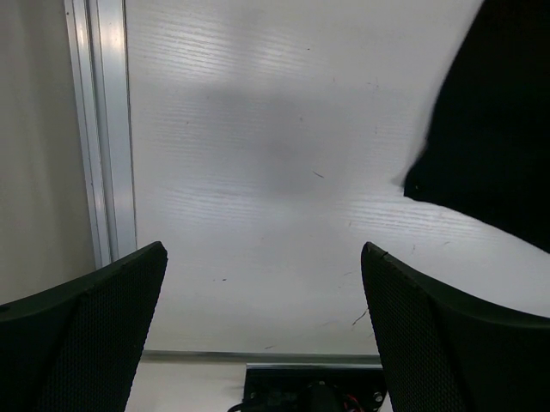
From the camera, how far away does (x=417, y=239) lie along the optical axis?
1.235ft

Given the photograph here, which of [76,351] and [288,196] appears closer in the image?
[76,351]

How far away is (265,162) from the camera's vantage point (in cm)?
32.3

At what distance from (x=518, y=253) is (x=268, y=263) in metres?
0.30

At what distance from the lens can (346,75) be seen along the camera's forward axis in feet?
0.97

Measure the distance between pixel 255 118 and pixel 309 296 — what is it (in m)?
0.21

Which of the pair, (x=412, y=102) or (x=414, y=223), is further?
(x=414, y=223)

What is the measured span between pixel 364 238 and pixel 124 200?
0.827ft

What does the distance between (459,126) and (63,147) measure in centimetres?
37.0

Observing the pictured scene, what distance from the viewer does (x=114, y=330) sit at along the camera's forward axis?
0.10m

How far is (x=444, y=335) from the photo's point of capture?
2.91 inches

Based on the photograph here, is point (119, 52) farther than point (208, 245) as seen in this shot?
No

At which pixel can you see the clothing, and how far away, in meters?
(498,129), 0.328 meters

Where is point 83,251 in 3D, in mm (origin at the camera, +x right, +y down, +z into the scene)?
(-198, 43, 347)

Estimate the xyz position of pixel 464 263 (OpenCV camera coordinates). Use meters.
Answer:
(0.224, 0.064, 0.396)

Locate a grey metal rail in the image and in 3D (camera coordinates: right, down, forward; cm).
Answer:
(107, 129), at (-14.9, -7.1, 29.9)

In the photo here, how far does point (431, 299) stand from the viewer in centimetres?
8.3

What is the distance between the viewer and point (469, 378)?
0.07 metres

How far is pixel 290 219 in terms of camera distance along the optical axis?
1.152ft
